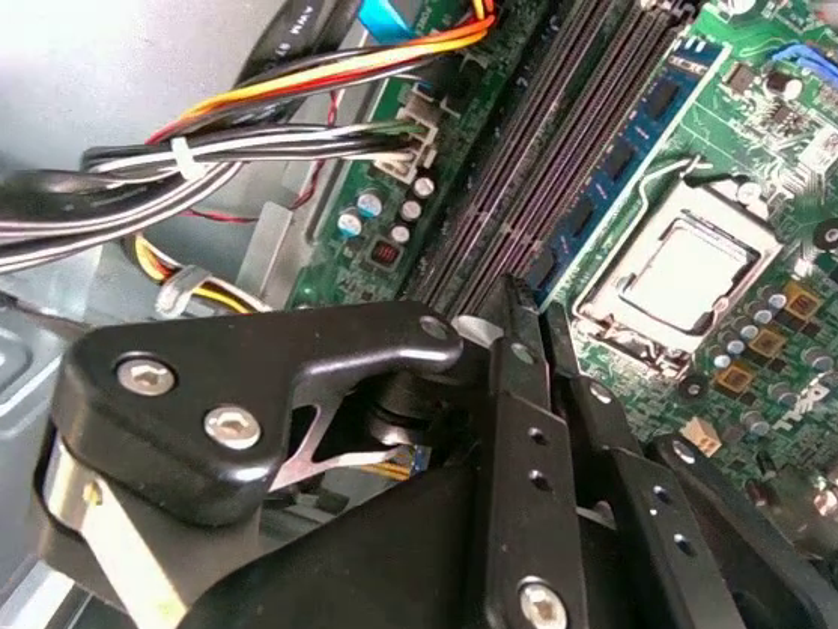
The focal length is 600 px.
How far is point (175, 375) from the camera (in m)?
0.077
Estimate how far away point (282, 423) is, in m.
0.078
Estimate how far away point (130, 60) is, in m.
0.190
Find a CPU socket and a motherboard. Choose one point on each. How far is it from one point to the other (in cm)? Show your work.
CPU socket: at (686, 264), depth ≈ 20.5 cm
Motherboard: at (733, 203), depth ≈ 19.6 cm
Difference across the image ≈ 2.2 cm
Depth difference = 20.5 - 19.6 = 0.9 cm
Straight-line distance = √(difference across the image² + depth difference²) = √(2.2² + 0.9²) = 2.4 cm
